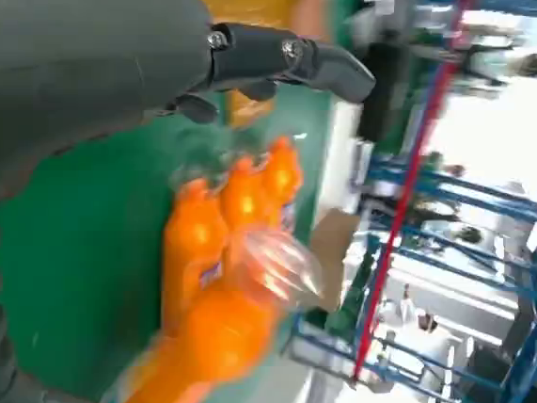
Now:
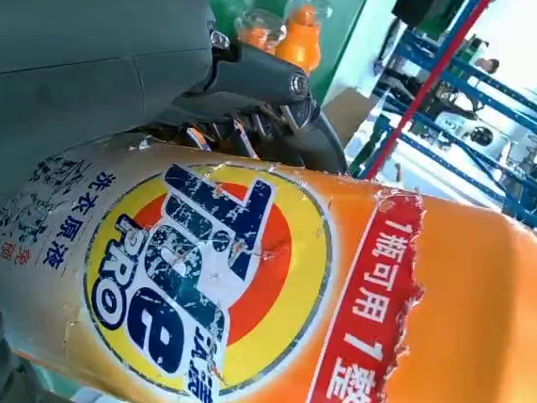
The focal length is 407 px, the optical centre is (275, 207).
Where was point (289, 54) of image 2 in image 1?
[272, 180]
